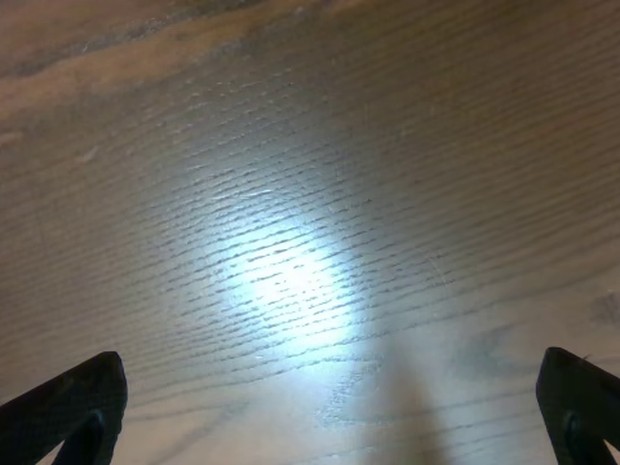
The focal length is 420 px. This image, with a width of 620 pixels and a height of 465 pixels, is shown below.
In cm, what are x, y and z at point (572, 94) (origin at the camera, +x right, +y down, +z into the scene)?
(11.4, -6.0, 17.5)

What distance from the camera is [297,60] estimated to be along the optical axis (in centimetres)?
17.1

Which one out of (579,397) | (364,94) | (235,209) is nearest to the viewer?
(579,397)

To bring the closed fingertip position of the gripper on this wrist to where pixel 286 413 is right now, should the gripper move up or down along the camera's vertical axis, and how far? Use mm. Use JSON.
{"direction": "down", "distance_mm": 77}

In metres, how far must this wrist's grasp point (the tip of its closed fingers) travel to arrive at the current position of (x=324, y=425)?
0.188

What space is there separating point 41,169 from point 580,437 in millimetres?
217

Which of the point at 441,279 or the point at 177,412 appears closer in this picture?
the point at 441,279

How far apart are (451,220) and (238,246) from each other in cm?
10.5

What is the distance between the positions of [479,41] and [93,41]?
155 mm

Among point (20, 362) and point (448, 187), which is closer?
point (448, 187)

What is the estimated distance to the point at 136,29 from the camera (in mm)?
167

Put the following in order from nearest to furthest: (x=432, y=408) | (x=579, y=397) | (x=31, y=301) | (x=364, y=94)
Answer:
(x=579, y=397) < (x=364, y=94) < (x=31, y=301) < (x=432, y=408)

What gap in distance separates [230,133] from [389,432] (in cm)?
20.7

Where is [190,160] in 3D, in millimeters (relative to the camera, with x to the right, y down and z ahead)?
(-53, -32, 190)

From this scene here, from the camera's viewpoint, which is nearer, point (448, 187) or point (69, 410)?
point (69, 410)

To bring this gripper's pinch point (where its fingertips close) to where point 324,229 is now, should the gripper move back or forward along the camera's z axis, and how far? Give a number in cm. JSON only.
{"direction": "forward", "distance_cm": 10.9}

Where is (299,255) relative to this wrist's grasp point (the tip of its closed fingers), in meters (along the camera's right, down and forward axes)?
(-0.009, -0.023, 0.115)

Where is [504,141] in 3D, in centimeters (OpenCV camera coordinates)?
(8.8, -4.1, 18.4)

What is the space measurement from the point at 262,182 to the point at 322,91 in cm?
4.9

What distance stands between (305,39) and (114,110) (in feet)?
0.283

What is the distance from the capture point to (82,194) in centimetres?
19.7

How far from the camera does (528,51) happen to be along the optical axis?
16.8cm

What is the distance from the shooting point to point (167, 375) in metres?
0.244

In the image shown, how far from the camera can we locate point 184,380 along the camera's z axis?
246mm

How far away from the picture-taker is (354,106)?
179 mm

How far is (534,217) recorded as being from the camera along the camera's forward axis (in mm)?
200

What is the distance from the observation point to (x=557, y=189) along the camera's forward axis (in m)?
0.194
